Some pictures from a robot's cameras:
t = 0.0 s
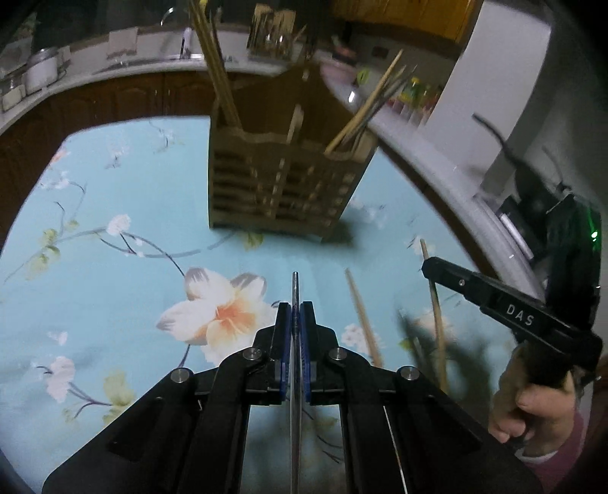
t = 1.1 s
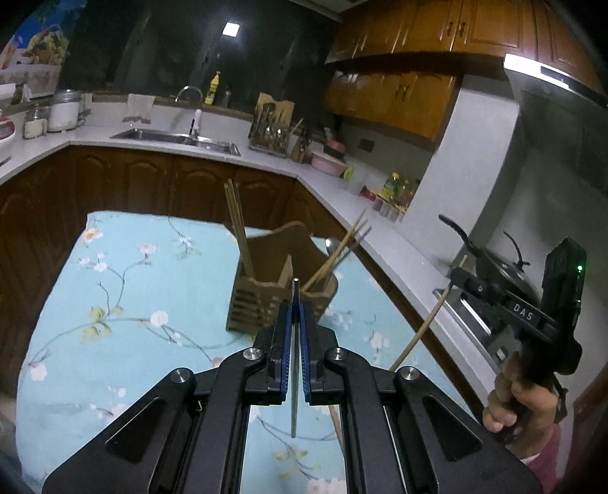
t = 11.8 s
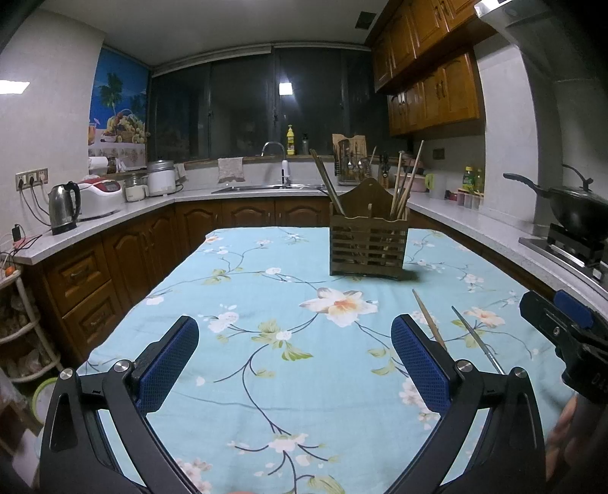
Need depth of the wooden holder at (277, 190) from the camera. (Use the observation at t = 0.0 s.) About 22.2 centimeters.
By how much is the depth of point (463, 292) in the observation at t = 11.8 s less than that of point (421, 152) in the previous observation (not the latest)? 80.8 centimeters.
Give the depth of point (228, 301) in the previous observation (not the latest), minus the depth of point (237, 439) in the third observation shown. 26.9 centimeters.
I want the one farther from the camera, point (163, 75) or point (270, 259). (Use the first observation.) Point (163, 75).
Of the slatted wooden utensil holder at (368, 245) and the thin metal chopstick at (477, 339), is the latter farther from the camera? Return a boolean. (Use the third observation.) False
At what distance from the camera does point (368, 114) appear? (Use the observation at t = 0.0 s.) About 20.7 centimeters.
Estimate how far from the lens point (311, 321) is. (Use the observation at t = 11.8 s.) About 31.1 centimeters.
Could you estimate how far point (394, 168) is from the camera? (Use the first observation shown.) About 52.0 centimeters.
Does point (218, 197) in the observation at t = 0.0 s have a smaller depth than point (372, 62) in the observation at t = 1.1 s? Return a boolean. True
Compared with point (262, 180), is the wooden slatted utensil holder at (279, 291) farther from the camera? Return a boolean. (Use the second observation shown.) False
